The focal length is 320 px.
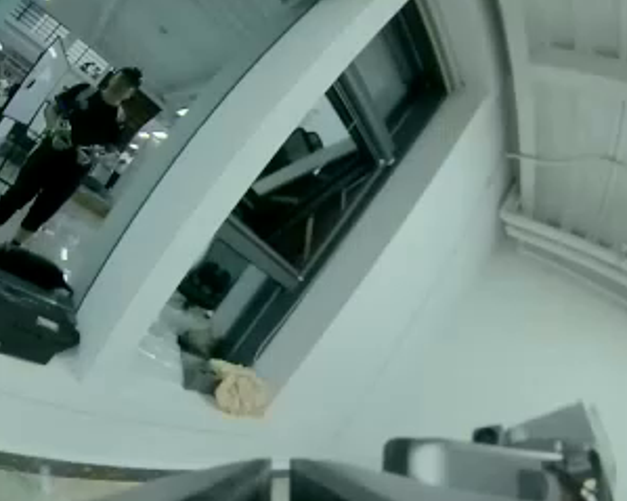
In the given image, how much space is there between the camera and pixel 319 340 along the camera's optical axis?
1.315 m

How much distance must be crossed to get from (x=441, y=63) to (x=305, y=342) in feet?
5.176

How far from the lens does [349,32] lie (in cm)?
88.1

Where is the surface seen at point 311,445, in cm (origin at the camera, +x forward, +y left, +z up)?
(169.3, -1.3, -118.4)

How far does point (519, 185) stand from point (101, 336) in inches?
108.69

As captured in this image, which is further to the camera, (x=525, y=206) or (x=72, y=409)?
(x=525, y=206)

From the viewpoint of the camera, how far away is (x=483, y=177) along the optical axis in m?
1.879

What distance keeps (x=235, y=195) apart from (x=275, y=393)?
2.935 ft

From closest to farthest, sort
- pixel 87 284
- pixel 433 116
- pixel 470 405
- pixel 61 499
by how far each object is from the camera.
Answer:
1. pixel 61 499
2. pixel 87 284
3. pixel 433 116
4. pixel 470 405

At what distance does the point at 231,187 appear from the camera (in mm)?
804

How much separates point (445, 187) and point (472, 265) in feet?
3.367

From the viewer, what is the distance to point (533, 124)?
1.653 metres

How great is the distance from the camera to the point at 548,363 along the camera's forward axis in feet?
6.607

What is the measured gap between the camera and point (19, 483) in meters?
0.515

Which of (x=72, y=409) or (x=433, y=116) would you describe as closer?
(x=72, y=409)

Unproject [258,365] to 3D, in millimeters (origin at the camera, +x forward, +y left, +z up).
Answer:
(1376, 248, -535)

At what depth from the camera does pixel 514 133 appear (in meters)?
1.920

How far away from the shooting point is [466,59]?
152.0cm

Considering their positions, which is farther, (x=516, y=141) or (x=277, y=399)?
(x=516, y=141)

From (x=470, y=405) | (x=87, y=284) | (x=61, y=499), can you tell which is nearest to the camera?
(x=61, y=499)

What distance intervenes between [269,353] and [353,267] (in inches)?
21.76

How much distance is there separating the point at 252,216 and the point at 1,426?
149.2 centimetres

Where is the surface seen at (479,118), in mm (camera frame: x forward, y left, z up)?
(1582, -871, 710)
